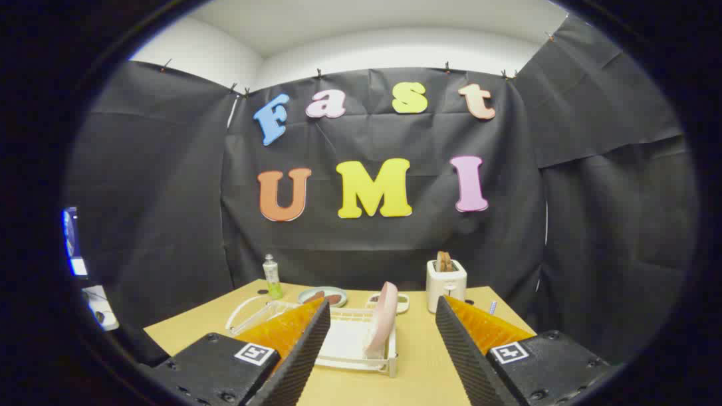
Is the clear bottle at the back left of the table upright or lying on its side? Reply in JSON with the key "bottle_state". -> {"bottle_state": "upright"}
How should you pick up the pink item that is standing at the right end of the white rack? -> Grip its upper edge gently, lift straight up.
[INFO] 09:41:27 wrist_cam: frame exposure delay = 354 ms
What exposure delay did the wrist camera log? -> The wrist camera logged an exposure delay of 354 ms.
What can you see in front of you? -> A two-fingered gripper reaches over a light wooden table holding a white rack, a bottle, a toaster and some dishes, with colourful letters hung on a black curtain behind.
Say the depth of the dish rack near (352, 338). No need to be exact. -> 0.45 metres
